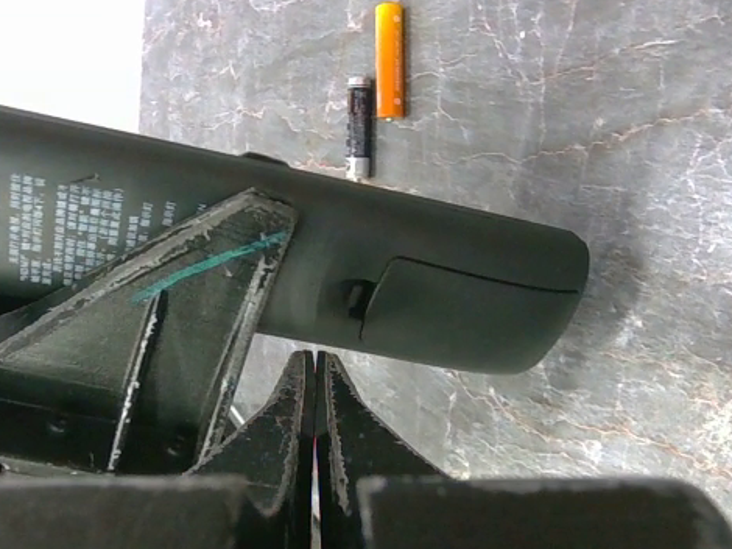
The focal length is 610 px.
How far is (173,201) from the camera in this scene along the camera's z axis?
134mm

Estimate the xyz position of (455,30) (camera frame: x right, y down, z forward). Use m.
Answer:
(0.031, -0.086, 0.220)

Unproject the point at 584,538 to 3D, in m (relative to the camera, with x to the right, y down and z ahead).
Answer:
(0.012, 0.014, 0.032)

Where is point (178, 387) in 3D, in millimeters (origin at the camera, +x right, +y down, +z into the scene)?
(-48, 29, 152)

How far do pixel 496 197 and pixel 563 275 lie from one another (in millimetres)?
54

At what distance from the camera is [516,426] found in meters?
0.209

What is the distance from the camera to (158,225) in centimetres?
13.6

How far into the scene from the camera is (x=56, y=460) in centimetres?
14.2

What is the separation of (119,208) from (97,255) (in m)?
0.014

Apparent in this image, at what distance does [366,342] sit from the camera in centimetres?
16.2

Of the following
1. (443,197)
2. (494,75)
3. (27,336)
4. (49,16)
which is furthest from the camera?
(49,16)

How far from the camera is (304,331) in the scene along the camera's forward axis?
0.160 m

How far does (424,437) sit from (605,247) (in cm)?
11.0

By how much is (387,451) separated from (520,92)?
147 mm

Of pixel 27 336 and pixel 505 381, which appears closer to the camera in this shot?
pixel 27 336

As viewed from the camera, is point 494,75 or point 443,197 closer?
point 494,75

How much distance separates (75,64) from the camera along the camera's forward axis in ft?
1.711

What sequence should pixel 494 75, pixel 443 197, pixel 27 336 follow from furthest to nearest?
pixel 443 197, pixel 494 75, pixel 27 336

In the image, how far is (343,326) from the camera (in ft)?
0.521

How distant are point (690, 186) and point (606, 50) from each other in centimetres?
4.6

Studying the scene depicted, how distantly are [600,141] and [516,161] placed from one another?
0.098 ft

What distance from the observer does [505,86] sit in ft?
0.669

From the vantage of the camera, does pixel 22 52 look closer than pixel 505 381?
No
